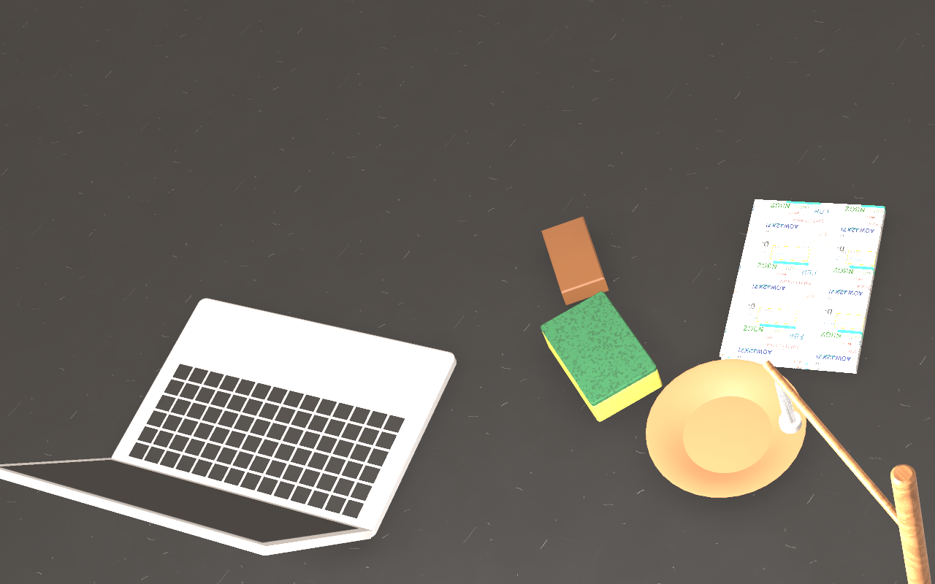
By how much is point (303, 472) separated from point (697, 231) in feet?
1.479

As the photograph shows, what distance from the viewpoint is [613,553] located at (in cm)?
160.8

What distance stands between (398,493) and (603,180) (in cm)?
39.5

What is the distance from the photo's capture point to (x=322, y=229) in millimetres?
1919

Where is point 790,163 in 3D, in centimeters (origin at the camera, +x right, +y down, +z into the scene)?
(32.0, -12.7, 180.5)

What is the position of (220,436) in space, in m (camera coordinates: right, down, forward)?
(-0.242, 0.141, 1.782)

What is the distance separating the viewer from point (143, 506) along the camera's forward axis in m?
1.580

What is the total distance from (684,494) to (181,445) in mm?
504

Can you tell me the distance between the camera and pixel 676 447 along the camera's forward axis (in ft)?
5.391

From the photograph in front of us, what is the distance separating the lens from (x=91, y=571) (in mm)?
1745

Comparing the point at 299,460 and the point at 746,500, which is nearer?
the point at 746,500

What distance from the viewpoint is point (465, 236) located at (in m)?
1.862

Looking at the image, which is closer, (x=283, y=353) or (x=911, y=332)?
(x=911, y=332)

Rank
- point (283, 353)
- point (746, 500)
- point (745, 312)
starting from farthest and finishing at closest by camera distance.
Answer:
point (283, 353) → point (745, 312) → point (746, 500)

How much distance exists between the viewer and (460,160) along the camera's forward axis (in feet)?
6.312

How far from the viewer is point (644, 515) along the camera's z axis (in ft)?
5.320

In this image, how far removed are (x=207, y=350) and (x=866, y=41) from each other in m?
0.747
